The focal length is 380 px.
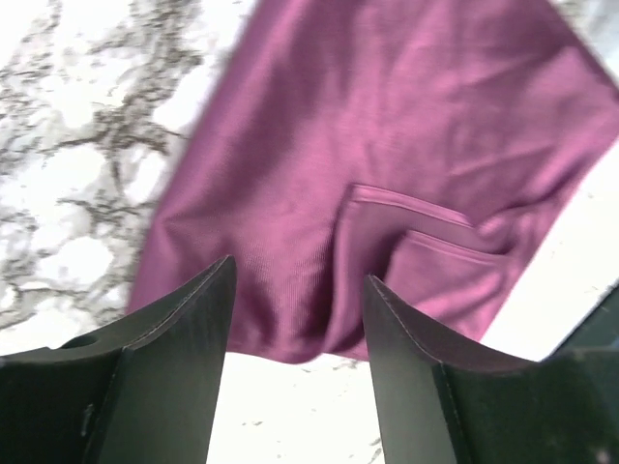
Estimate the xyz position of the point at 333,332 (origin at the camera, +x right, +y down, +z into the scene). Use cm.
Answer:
(1.2, 5.6, 22.2)

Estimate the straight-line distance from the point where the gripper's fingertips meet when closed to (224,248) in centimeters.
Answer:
6.3

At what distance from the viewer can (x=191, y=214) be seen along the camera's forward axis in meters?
0.18

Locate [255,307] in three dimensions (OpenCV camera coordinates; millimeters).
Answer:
(-32, 40, 214)

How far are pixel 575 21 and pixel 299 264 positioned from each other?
0.723 ft

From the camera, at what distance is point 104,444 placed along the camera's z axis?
0.203 ft

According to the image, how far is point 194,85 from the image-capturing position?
0.17 meters

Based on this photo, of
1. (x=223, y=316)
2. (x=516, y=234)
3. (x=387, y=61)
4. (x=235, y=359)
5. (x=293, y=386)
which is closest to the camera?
(x=223, y=316)

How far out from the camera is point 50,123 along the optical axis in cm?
15.1

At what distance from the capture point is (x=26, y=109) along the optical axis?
147 mm

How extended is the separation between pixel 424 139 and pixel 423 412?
17.7 centimetres

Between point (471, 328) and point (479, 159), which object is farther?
point (471, 328)

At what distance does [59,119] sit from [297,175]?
0.11 metres

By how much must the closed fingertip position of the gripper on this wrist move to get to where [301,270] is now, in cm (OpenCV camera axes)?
(0.0, 0.0, 6.8)

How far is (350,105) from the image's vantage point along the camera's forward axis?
0.633ft

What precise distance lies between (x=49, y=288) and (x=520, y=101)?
278 millimetres

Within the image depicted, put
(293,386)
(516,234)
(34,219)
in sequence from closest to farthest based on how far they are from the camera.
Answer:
1. (34,219)
2. (293,386)
3. (516,234)

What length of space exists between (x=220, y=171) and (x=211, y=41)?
0.185ft

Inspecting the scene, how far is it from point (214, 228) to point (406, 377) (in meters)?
0.14

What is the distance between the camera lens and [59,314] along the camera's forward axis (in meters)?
0.18

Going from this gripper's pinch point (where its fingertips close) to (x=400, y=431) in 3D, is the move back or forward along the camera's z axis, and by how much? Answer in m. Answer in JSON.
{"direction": "back", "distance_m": 0.064}

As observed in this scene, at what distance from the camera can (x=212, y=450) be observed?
24.5 centimetres

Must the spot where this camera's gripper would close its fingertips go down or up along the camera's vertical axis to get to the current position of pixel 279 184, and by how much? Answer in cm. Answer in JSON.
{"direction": "up", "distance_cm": 4.6}

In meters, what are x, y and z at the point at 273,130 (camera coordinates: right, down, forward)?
(-0.019, -0.052, 0.183)

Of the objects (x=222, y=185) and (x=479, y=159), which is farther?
(x=479, y=159)

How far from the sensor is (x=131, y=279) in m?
0.19

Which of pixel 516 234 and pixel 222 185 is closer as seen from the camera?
pixel 222 185
